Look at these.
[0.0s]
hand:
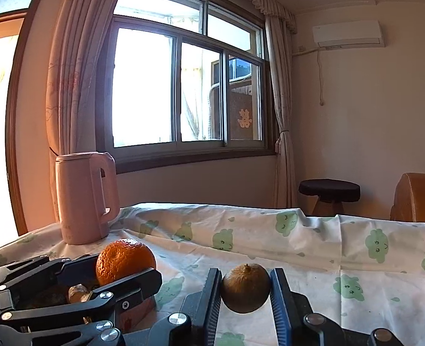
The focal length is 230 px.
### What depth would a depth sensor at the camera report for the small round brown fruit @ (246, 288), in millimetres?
about 94mm

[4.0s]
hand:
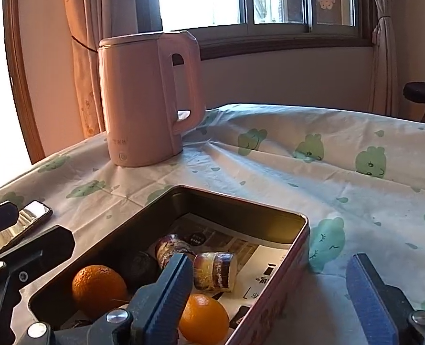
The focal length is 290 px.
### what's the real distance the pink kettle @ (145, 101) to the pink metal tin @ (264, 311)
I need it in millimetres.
about 369mm

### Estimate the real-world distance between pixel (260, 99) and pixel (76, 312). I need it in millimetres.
about 1437mm

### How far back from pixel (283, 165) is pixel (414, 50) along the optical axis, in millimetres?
about 1464mm

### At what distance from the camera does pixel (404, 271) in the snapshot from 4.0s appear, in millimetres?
about 200mm

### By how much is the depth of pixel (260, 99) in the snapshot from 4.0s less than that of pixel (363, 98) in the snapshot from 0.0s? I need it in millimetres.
411mm

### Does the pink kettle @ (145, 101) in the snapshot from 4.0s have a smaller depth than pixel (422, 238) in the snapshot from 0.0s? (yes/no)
no

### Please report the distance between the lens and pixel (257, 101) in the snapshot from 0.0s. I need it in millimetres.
about 2322mm

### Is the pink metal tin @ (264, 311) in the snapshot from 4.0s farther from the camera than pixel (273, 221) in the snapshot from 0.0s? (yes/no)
no

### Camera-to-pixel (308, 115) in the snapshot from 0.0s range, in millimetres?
about 2412mm

